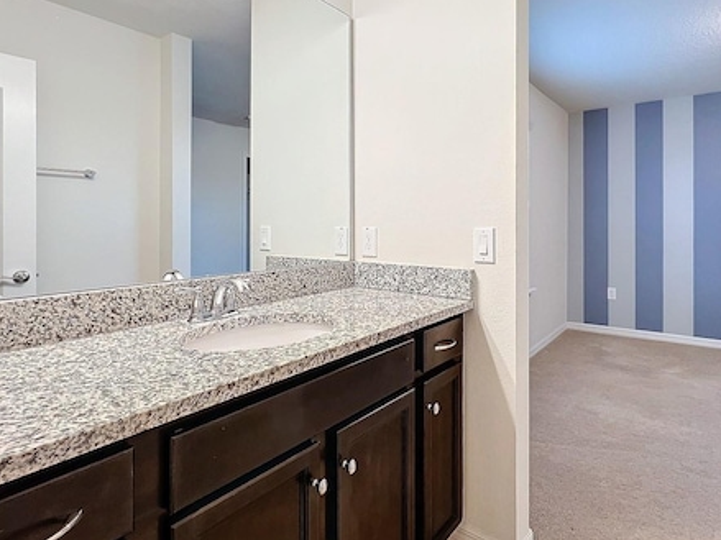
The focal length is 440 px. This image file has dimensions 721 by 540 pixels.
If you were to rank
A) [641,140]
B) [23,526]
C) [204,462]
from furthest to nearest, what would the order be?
[641,140] → [204,462] → [23,526]

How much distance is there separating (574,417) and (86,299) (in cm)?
260

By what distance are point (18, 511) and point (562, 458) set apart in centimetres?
224

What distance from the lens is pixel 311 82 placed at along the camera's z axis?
71.2 inches

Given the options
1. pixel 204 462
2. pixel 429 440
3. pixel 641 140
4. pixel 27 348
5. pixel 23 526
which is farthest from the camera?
pixel 641 140

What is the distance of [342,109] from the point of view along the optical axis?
1859mm

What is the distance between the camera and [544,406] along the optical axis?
9.33 ft

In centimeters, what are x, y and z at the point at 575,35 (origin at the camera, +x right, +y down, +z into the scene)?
(140, -153, 260)

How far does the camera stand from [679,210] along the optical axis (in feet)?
13.0

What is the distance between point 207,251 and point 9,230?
53cm

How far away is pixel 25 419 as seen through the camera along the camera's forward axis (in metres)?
0.73

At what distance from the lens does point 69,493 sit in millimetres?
699

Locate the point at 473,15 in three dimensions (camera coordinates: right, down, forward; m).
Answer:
(0.41, -0.91, 1.46)

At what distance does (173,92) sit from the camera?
1.43m

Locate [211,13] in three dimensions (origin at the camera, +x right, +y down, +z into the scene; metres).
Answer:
(-0.50, -0.88, 1.49)

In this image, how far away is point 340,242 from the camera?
1.90m

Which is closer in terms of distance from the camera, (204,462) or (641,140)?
(204,462)

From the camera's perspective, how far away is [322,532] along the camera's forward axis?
1.11 meters

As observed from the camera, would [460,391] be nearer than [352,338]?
No

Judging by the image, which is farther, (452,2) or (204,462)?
(452,2)

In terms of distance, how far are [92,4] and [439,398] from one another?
155 centimetres

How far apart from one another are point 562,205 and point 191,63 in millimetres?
4103

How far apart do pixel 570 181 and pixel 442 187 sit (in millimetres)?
3660
